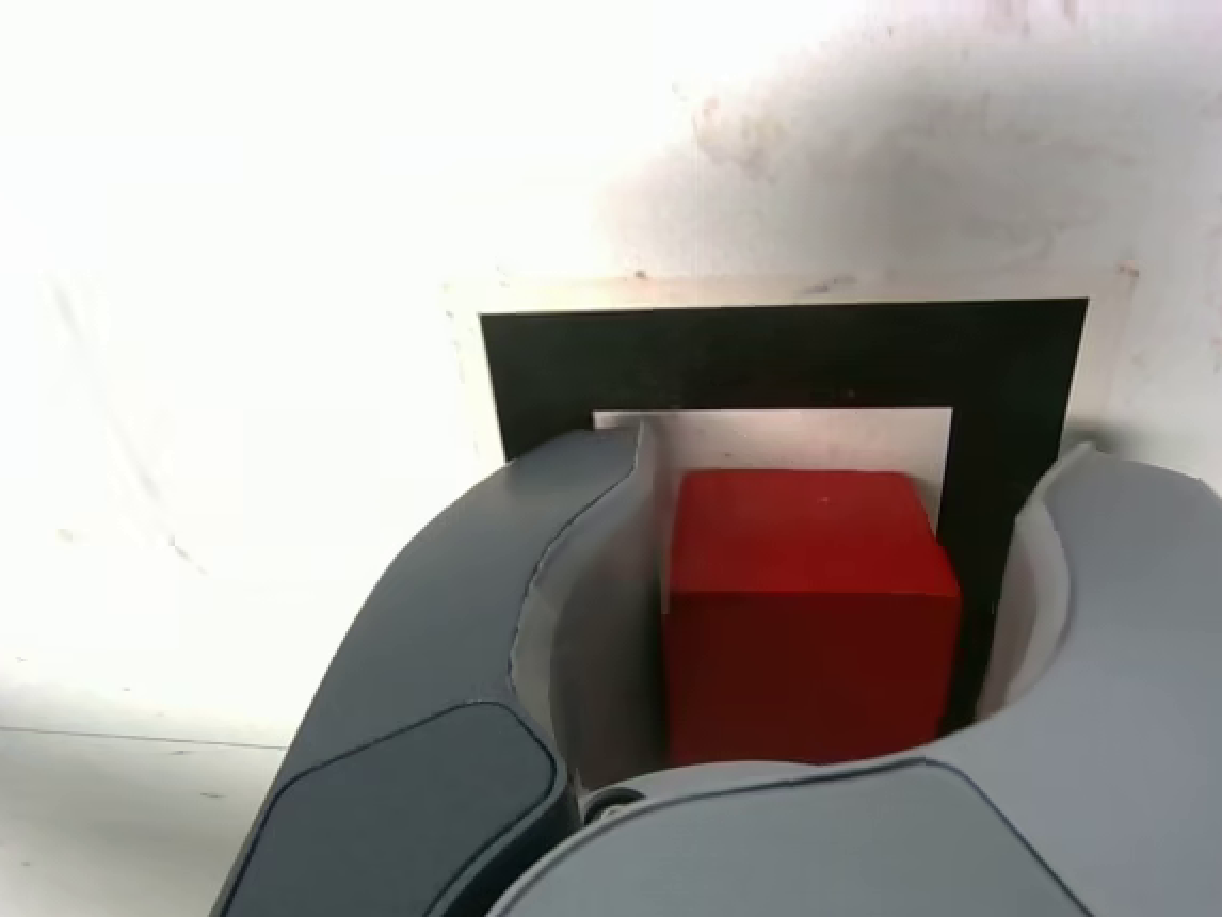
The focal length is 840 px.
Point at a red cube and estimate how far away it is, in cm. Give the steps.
Location: (807, 608)
Edge pixels: (664, 617), (958, 617)
Apparent size = 958 − 664 = 294 px
Actual size ≈ 4.1 cm
Distance = focal length × actual size ÷ apparent size = 840 × 4.1 ÷ 294 = 11.7 cm
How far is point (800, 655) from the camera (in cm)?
12.1
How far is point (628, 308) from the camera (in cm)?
13.7
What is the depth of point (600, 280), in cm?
13.6
